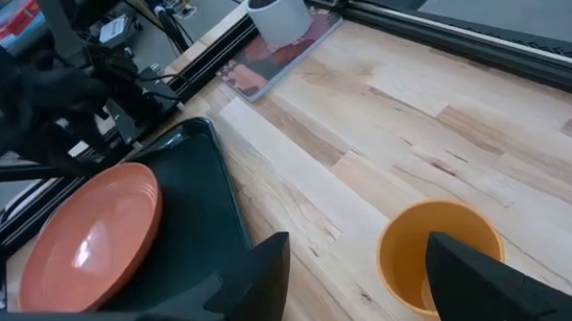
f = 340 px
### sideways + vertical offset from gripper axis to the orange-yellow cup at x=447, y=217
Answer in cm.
right by 8 / down by 5

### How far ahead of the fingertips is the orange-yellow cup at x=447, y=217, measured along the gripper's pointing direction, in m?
0.13

